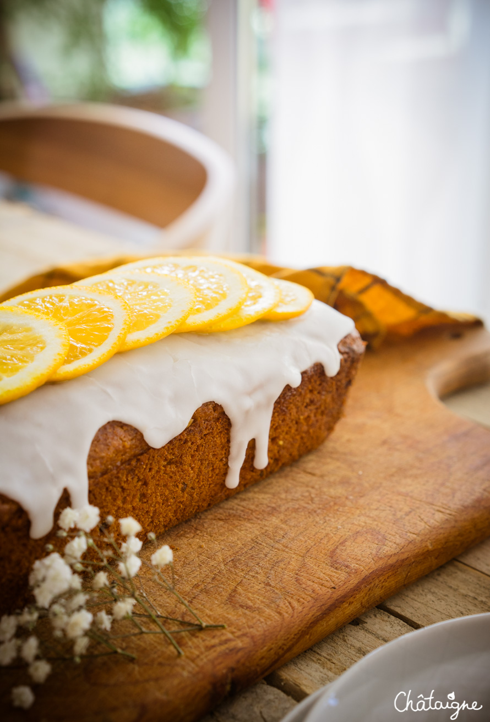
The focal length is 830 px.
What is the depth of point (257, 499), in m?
0.364
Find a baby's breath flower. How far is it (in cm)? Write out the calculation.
Pixel: (50, 578)
Edges: (39, 606), (58, 553)
Size in the image = √((58 - 39)² + (606 - 553)²) = 56 px
True size ≈ 1.7 cm
Distance from the camera = focal length × true size / size in the image = 830 × 1.7 / 56 = 25.2 cm
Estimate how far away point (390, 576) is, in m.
0.316
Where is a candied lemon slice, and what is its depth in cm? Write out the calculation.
Pixel: (205, 283)
Edges: (119, 266), (240, 303)
Size in the image = √((240 - 119)² + (303 - 266)²) = 127 px
True size ≈ 5.6 cm
Distance from the camera = focal length × true size / size in the image = 830 × 5.6 / 127 = 36.6 cm
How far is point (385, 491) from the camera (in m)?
0.368
